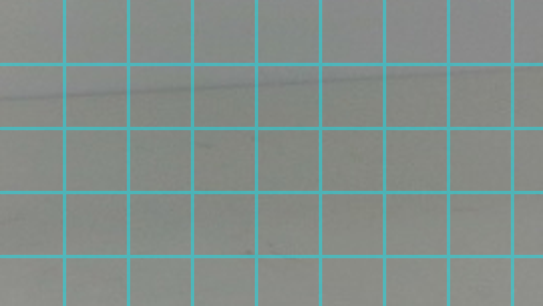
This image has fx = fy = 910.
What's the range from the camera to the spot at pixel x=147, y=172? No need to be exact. 537 mm.
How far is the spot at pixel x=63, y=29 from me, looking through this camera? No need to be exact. 623 mm.
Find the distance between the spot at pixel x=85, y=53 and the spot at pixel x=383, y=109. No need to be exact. 208 mm.
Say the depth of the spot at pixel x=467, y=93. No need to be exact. 616 mm.
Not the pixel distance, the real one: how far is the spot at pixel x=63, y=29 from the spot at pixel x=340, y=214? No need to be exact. 256 mm.
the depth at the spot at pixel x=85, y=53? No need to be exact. 631 mm.
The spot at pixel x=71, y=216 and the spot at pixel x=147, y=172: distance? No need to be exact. 61 mm.
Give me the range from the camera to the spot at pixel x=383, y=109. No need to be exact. 602 mm.
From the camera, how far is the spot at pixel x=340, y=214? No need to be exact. 481 mm.
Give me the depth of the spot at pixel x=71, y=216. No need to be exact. 494 mm.
